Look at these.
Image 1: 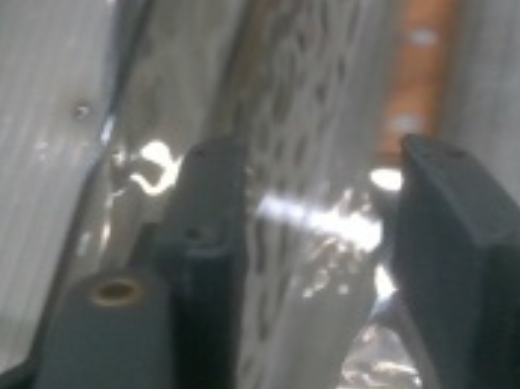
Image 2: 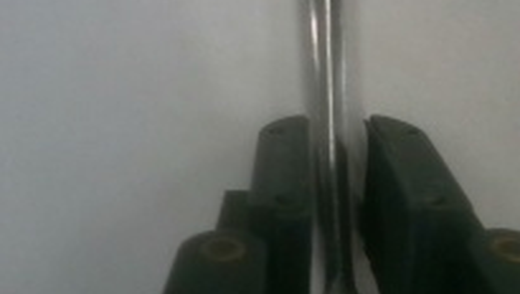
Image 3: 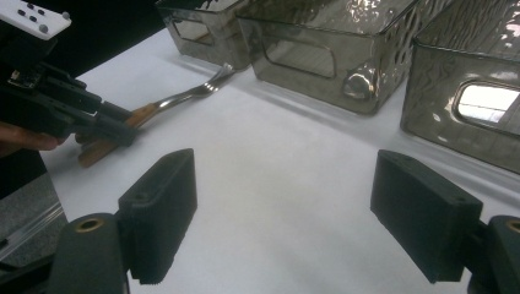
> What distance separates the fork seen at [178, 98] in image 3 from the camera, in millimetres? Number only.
322
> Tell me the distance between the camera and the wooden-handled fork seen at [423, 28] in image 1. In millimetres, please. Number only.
199
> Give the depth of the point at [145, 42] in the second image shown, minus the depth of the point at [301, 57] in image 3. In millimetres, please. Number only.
-125
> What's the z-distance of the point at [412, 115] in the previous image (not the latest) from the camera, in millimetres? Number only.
112
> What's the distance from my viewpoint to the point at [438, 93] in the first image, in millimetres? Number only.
197
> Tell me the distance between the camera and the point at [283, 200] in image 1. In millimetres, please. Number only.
179
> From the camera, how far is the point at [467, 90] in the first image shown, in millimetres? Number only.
199
